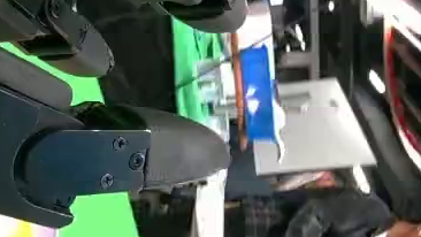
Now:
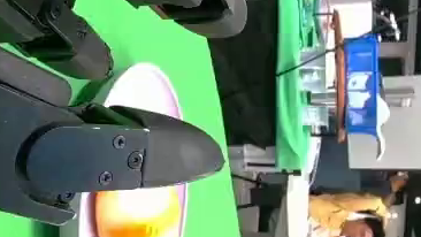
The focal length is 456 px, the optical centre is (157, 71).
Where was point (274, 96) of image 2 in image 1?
[174, 109]
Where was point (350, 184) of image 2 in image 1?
[262, 190]
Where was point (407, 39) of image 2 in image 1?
[312, 49]
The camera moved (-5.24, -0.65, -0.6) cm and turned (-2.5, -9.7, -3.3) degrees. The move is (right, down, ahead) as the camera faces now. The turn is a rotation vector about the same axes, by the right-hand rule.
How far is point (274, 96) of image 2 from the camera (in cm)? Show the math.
Match in image 1: (174, 109)
Lens distortion: small
With the camera's turn undone = (174, 109) rotated by (2.5, 9.7, 3.3) degrees = (251, 93)
Shift in x = 251 − 274 = -23 px
Pixels from centre = 251 − 157 = 94 px
Depth = (focal length × move right − pixels from centre × move ahead) ÷ shift = (456 × (-5.24) − 94 × (-0.6)) ÷ (-23) = (-2389.44 − (-56.4)) ÷ (-23) = -2333.04 ÷ (-23) = 101.4 cm
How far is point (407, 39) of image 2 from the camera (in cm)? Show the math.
Match in image 1: (312, 49)
Lens distortion: small
With the camera's turn undone = (312, 49) rotated by (2.5, 9.7, 3.3) degrees = (407, 39)
Shift in x = 407 − 407 = 0 px, too small to triangulate
Depth by eye ≈ 537.1 cm
